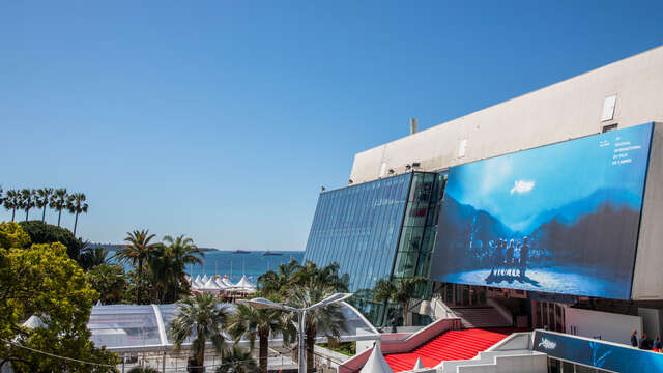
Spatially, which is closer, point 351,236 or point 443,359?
point 443,359

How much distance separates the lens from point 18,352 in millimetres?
18625

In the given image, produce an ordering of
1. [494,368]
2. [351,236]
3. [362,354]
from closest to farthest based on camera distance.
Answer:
[494,368] → [362,354] → [351,236]

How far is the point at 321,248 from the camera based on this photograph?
60312 millimetres

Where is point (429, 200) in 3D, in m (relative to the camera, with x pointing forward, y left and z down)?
(46.78, -9.18, 1.31)

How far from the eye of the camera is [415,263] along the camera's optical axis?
149 ft

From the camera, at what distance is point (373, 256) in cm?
4878

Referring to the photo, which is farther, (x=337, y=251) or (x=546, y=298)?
(x=337, y=251)

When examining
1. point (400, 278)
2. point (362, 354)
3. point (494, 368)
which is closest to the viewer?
point (494, 368)

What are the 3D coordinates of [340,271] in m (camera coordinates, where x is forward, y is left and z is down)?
(53.50, -0.94, 9.16)

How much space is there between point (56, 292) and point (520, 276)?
27811 millimetres

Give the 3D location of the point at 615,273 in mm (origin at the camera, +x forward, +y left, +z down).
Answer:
(27797, -15837, 4818)

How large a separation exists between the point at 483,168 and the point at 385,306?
49.7 ft

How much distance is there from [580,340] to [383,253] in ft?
68.5

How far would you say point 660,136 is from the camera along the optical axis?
27.6 m

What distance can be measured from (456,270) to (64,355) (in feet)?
96.6

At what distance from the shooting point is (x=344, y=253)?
54625 mm

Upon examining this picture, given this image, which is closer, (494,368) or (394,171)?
(494,368)

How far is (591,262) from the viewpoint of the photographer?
29453 mm

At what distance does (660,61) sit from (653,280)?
1321 cm

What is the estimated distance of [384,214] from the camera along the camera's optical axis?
1945 inches

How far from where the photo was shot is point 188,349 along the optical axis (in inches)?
1141

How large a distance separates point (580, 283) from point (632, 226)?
463cm
